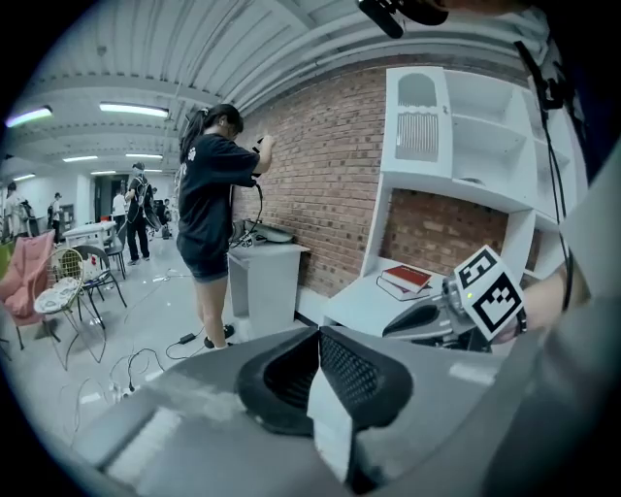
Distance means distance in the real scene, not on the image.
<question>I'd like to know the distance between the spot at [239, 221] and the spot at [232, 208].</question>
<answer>In the real scene, the spot at [239, 221] and the spot at [232, 208] are separated by 114.4 centimeters, point to point.</answer>
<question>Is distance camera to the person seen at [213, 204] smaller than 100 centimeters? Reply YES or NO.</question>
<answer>YES</answer>
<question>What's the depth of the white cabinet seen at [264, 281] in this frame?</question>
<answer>The distance from the camera to the white cabinet seen at [264, 281] is 92.6 centimeters.</answer>
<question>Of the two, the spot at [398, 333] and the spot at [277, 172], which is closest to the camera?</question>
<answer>The nearer to the camera, of the spot at [398, 333] and the spot at [277, 172], is the spot at [398, 333].</answer>
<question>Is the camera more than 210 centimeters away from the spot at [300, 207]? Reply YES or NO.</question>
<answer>NO</answer>
